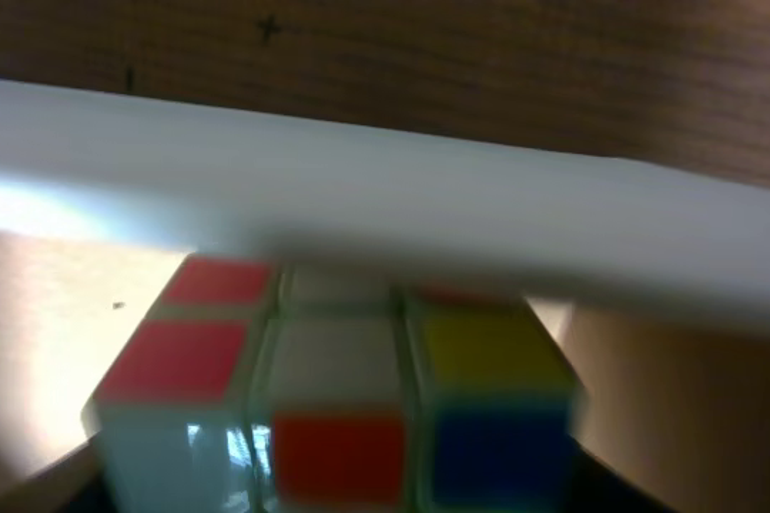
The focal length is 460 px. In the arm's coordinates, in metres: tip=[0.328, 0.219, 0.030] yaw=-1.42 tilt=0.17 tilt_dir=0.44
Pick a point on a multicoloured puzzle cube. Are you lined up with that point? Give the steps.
Multicoloured puzzle cube: pixel (337, 385)
Spot straight below the gripper: (347, 335)
Error right in the image: about 0.001 m
Error up in the image: about 0.027 m (measured parallel to the ground, though from here the point appears below the landing spot)
Image right, in the arm's axes = (cos(yaw), sin(yaw)) = (cos(-1.42), sin(-1.42)) = (0.150, -0.989)
Image up, in the arm's axes = (-sin(yaw), cos(yaw)) = (0.989, 0.150)
Move = error right * image right + error up * image up = 0.001 * (0.150, -0.989) + 0.027 * (0.989, 0.150) = (0.027, 0.003) m
Target = tip + move = (0.328, 0.219) + (0.027, 0.003) = (0.355, 0.222) m
Distance to move = sqrt(0.027^2 + 0.003^2) = 0.027 m
Lined up (within 0.02 m)? 0.027 >= 0.02, so no
